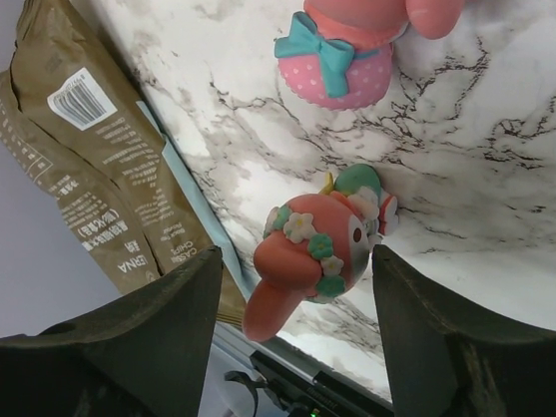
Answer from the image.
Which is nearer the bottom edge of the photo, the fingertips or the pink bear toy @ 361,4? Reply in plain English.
The fingertips are nearer the bottom of the photo than the pink bear toy @ 361,4.
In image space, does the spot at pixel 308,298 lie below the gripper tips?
Yes.
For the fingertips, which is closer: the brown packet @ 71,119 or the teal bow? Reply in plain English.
It would be the teal bow.
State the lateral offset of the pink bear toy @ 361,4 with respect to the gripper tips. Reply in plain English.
18 millimetres right, approximately.
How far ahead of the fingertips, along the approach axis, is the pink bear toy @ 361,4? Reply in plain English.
Around 18 millimetres forward.
